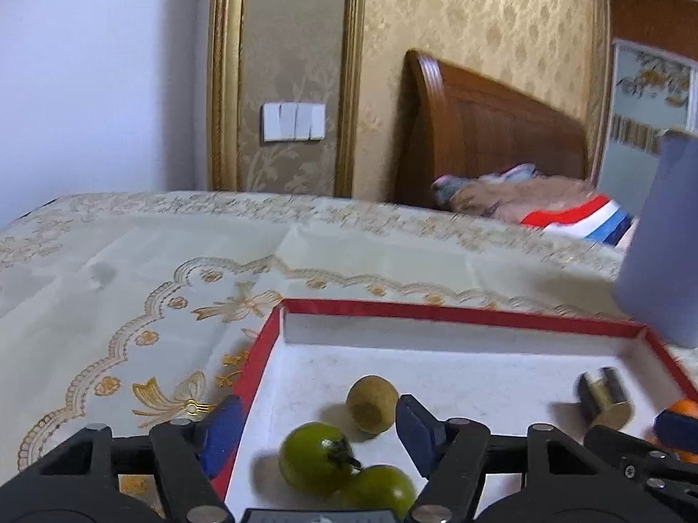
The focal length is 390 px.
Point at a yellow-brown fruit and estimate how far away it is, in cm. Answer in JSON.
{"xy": [371, 404], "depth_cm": 19.4}
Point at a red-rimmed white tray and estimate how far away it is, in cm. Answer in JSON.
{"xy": [268, 349], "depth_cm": 22.6}
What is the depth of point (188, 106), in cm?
76.3
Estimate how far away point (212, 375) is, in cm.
22.7
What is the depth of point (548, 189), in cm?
123.5
